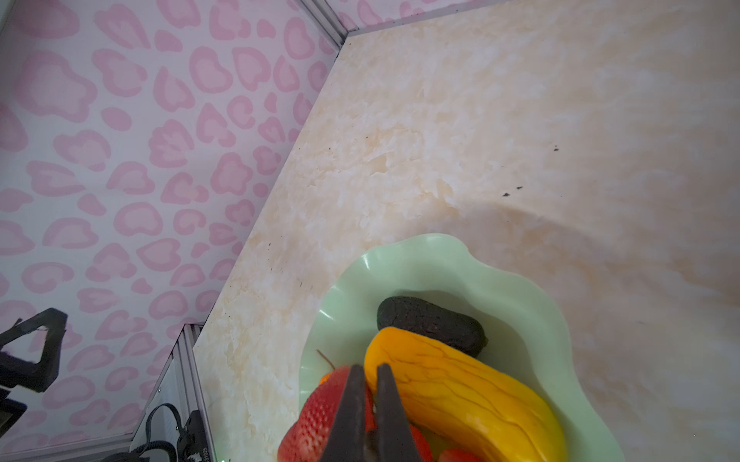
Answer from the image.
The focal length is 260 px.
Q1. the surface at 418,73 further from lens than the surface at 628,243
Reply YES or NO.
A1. YES

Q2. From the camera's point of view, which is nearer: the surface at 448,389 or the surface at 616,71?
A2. the surface at 448,389

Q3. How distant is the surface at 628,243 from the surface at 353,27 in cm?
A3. about 60.3 cm

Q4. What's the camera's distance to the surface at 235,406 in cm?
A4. about 40.4 cm

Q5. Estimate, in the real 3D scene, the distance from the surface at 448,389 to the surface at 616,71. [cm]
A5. about 27.2 cm

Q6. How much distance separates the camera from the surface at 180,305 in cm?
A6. about 60.3 cm

